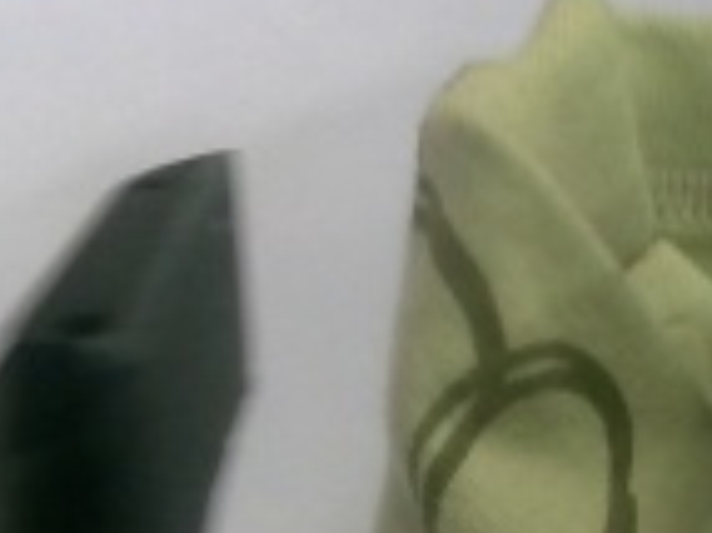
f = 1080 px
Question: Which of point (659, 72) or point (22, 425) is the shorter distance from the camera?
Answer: point (22, 425)

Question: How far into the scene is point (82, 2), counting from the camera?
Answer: 26.7 centimeters

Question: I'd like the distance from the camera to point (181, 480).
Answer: 9.0 centimeters

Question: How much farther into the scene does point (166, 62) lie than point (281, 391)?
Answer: 4.8 centimeters

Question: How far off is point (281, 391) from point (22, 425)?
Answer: 13.5 centimeters

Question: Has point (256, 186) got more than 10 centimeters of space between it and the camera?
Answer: yes

